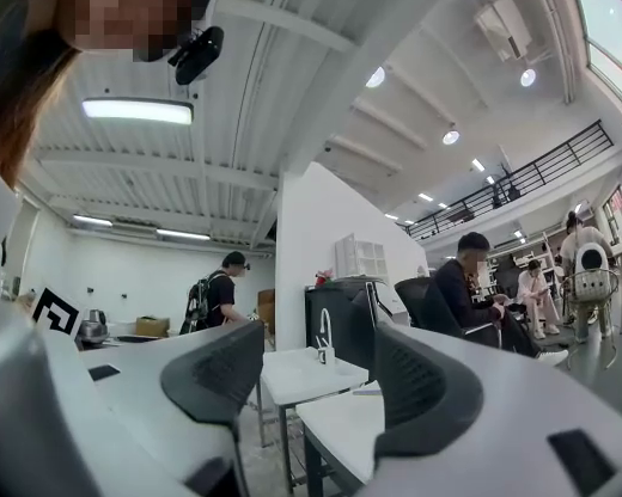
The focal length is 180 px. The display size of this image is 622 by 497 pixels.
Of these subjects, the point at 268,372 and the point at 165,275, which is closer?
the point at 268,372

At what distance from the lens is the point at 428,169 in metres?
5.904

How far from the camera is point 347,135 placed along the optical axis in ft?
18.521

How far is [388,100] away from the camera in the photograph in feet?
14.317

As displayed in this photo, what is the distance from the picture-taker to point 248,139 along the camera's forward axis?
1885 millimetres

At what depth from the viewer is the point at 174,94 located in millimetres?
1194

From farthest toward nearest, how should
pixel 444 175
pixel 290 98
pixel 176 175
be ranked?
pixel 444 175, pixel 176 175, pixel 290 98

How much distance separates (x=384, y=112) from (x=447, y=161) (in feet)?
9.683

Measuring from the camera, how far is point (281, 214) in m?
1.997

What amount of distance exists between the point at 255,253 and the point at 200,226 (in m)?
1.553

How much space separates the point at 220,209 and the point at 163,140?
1.815 meters

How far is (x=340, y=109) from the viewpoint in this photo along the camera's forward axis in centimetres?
132.7

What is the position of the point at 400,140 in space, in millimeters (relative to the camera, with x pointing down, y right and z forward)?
(-4089, 3413, 5776)

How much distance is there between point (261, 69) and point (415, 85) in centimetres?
541.0

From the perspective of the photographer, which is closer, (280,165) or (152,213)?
(280,165)

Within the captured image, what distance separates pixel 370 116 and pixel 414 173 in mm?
3075

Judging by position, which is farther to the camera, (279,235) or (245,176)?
(245,176)

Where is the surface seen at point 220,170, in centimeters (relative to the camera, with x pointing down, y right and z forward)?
(-108.0, -127.5, 224.9)

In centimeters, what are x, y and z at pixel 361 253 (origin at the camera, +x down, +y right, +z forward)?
(10.5, 92.3, 322.7)

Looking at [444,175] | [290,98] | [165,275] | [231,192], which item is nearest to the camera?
[290,98]

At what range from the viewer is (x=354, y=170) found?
275.65 inches

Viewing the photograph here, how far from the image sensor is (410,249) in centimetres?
443.5

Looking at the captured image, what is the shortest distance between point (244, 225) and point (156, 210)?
203.0cm
